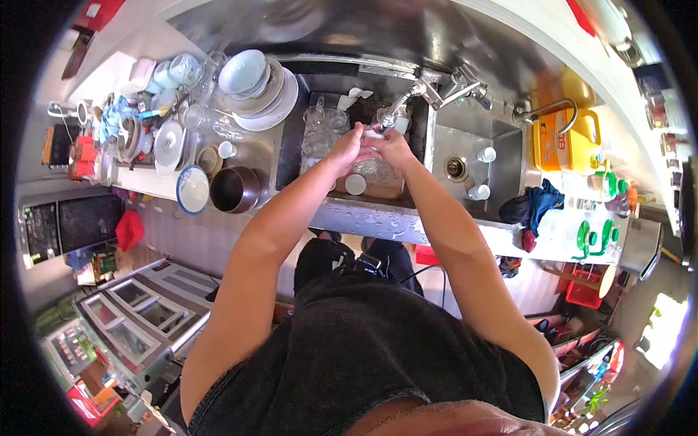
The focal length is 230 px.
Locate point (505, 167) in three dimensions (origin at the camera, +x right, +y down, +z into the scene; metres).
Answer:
(0.589, -0.179, 0.730)

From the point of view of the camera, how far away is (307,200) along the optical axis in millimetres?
384

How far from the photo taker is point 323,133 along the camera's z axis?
767 millimetres

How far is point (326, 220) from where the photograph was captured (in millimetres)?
616

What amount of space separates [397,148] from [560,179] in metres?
0.76

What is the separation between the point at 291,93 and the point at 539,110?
0.82 m

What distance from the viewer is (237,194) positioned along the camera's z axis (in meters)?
0.51

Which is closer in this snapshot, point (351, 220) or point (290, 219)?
point (290, 219)

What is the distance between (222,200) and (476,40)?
31.43 inches

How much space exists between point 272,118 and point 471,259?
23.27 inches

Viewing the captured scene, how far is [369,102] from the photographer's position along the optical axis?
72.4 centimetres

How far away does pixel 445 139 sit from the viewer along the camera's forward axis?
0.79 meters

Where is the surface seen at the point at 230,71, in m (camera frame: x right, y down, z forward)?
(-0.290, -0.329, 0.382)

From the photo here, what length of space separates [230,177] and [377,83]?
568 mm

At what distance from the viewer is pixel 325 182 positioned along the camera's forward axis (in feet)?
1.39

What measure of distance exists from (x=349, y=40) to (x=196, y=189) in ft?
2.42

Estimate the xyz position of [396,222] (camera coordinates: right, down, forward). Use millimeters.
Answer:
(112, 27, 621)

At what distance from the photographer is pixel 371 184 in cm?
80.8

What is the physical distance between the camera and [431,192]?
407 mm

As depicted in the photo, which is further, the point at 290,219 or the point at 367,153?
the point at 367,153
